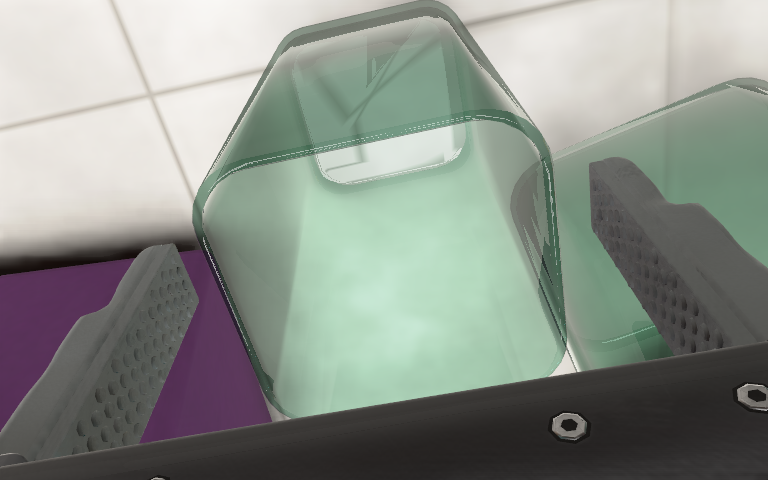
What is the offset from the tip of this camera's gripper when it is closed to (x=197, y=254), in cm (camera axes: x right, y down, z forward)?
(-10.3, 0.9, 17.2)

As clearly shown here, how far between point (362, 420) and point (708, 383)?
1.63 inches

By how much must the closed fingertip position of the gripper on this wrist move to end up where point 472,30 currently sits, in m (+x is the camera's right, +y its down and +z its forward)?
(0.047, -0.108, 0.152)

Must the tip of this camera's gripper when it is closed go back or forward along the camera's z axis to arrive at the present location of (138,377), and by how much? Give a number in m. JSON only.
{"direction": "back", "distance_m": 0.033}

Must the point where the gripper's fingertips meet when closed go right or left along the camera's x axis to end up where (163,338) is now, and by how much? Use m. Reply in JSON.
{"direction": "left", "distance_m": 0.053}

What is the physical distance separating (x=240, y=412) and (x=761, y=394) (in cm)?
32.5

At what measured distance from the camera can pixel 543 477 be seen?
6.4 cm

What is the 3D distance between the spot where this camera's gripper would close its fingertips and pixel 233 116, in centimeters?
20.2

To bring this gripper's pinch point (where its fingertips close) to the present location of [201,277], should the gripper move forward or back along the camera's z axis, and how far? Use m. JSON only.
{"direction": "forward", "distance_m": 0.159}

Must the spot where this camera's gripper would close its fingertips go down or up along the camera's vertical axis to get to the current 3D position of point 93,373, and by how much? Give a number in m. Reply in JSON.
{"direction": "down", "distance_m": 0.028}

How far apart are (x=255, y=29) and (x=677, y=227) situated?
0.25 metres

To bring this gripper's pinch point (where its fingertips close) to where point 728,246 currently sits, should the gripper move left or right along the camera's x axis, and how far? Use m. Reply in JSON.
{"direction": "right", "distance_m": 0.064}

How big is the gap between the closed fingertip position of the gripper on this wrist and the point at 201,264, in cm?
19.4

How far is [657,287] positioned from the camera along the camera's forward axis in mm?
121

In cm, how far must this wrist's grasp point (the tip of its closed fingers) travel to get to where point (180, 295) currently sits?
5.7

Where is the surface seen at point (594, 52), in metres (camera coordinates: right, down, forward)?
(0.112, -0.100, 0.324)

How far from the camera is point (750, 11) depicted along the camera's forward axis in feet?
1.03

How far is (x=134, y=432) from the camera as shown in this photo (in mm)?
128

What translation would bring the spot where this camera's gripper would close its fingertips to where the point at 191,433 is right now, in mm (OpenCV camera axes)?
(-85, 87, 105)

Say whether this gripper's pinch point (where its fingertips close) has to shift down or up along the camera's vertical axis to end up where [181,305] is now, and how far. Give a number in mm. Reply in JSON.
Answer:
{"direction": "down", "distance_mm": 19}
